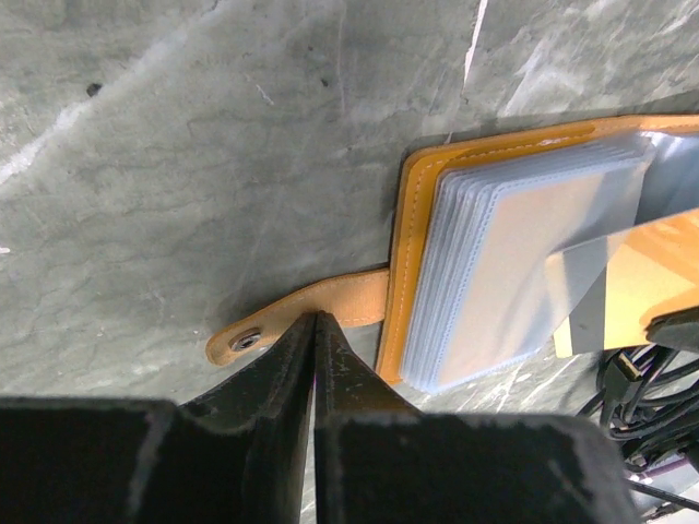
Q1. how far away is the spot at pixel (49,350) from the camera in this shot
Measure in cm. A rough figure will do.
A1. Around 12 centimeters.

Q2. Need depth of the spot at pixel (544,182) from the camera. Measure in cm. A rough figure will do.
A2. Somewhere near 12 centimeters.

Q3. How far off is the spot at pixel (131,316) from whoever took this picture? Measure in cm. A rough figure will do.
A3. Maybe 12 centimeters.

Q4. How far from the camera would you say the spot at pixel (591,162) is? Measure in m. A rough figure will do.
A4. Roughly 0.13 meters.

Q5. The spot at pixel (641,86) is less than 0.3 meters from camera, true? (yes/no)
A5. yes

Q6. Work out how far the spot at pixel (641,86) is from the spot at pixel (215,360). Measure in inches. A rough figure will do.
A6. roughly 6 inches

